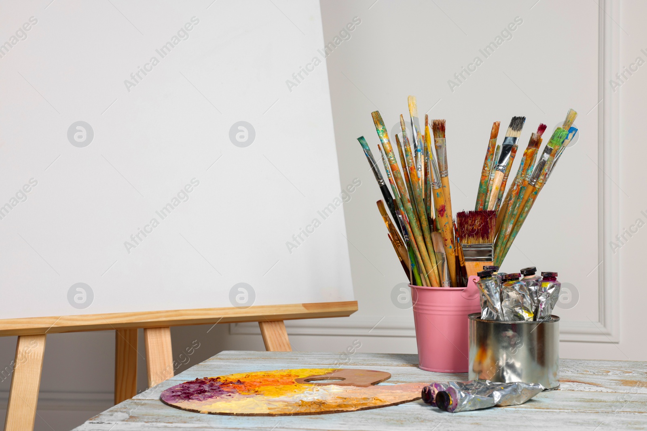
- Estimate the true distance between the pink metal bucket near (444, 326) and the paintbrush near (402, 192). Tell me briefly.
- Straight line: 17.8 cm.
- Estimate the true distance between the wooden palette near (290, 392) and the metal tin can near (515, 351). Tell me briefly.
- Straight line: 24.8 cm.
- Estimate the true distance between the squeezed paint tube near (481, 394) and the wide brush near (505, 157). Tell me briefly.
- Straight line: 33.5 cm.
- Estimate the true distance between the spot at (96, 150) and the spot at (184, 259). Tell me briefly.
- Straight line: 21.9 cm.
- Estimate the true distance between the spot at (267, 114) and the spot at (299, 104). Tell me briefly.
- Straight line: 6.1 cm.
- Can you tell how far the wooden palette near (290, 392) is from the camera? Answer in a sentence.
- That's 76.2 cm.
